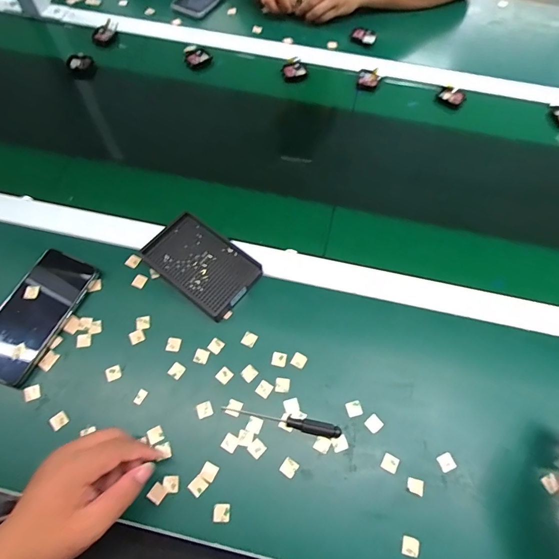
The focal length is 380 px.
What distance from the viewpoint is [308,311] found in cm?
46.9

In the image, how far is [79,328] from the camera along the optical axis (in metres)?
0.460

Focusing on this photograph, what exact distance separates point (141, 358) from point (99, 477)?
0.141 metres

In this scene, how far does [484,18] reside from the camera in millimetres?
795

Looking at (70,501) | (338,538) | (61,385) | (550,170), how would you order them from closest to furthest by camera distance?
1. (70,501)
2. (338,538)
3. (61,385)
4. (550,170)

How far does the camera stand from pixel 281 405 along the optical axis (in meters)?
0.427

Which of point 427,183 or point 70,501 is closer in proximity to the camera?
point 70,501

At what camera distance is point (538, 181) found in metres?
1.166

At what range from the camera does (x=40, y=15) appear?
2.385 ft

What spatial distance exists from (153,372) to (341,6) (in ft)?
2.455

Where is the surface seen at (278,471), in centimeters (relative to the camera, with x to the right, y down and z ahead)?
(-0.1, 20.3, 39.9)

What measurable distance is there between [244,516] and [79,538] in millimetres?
151

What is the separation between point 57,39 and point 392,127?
0.882 m

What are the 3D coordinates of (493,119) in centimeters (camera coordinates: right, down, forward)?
(38.1, -28.5, 67.2)

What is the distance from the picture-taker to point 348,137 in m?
1.150

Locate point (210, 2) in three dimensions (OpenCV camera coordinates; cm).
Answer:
(-14.1, -56.5, 76.8)

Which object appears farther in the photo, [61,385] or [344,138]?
[344,138]

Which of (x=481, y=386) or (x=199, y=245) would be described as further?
(x=199, y=245)

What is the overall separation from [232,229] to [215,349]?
343 millimetres

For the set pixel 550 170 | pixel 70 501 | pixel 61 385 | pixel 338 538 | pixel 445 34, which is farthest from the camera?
pixel 550 170

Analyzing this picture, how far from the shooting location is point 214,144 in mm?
1091

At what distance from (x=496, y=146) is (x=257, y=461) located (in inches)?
46.76

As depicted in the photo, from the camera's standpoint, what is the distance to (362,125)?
1135 millimetres
